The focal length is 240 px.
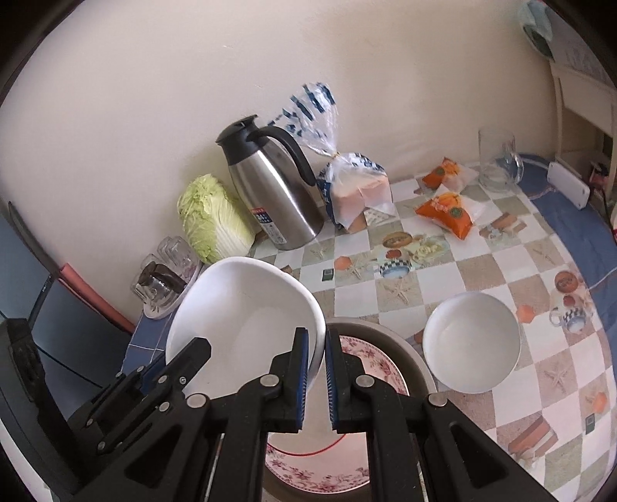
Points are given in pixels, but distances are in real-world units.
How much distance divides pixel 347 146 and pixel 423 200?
19.9cm

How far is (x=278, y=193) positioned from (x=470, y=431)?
428 mm

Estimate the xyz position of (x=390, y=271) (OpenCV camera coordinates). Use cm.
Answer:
(12.2, -0.1, 35.9)

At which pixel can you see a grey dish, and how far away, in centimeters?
(408, 355), 21.4 centimeters

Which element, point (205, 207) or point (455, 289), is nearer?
point (455, 289)

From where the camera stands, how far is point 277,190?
0.411 meters

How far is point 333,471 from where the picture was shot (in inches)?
7.12

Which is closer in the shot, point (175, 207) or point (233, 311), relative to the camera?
point (233, 311)

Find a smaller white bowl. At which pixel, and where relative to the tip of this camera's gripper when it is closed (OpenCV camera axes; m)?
(472,343), offset (0.190, 0.049, 0.099)

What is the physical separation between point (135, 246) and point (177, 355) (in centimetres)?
86.5

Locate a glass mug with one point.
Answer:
[497, 162]

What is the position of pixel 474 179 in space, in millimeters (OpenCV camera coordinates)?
(341, -194, 386)

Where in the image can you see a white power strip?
(567, 185)

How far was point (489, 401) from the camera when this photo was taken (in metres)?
0.184

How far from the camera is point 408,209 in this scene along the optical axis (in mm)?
427

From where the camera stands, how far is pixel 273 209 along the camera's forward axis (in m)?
0.427

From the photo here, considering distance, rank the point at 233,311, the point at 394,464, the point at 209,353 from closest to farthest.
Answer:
the point at 394,464
the point at 209,353
the point at 233,311

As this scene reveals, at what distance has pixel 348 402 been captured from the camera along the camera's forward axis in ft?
0.229

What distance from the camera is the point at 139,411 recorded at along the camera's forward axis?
0.083 m

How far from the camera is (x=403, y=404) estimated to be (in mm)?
68

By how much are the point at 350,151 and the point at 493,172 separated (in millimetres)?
320
